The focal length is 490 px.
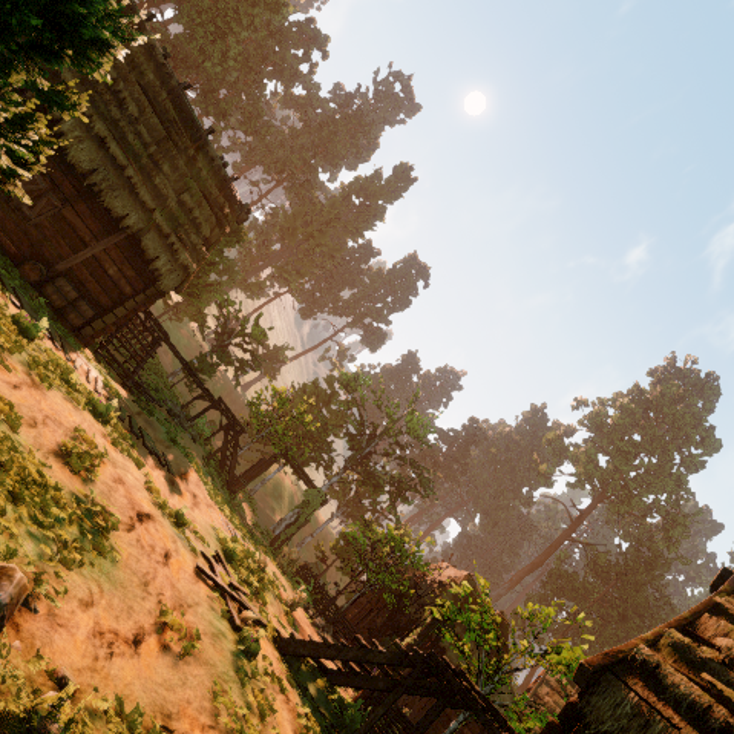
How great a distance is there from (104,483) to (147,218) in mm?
10182

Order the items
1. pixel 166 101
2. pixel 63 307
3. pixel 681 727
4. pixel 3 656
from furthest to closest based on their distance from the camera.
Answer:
pixel 166 101 → pixel 63 307 → pixel 681 727 → pixel 3 656

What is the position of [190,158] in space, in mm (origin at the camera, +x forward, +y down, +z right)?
(17962, -7748, -6493)

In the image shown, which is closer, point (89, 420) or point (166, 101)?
point (89, 420)

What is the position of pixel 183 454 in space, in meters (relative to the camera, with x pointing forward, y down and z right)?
(15.71, 2.69, -5.75)

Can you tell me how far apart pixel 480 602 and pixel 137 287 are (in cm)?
1380

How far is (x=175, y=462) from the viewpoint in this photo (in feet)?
47.8

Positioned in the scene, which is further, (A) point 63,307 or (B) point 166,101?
(B) point 166,101

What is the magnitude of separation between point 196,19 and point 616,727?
4544 centimetres

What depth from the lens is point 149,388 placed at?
20.1 metres

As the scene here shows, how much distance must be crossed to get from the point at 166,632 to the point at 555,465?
194 ft

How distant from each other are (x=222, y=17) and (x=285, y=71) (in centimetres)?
1189

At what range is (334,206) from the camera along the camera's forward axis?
5570 centimetres

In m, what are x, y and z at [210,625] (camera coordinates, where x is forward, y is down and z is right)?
(7.77, 3.94, -2.38)

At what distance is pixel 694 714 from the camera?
5894 mm

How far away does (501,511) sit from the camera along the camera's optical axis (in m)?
65.7

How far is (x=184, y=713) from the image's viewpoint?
589 centimetres

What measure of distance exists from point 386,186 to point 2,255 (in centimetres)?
5276

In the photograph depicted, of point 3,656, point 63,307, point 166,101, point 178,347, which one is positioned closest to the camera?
point 3,656

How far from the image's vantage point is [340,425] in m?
44.6

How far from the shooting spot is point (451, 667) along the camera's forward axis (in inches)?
324

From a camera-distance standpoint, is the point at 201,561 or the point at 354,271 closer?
the point at 201,561

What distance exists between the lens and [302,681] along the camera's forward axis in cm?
972
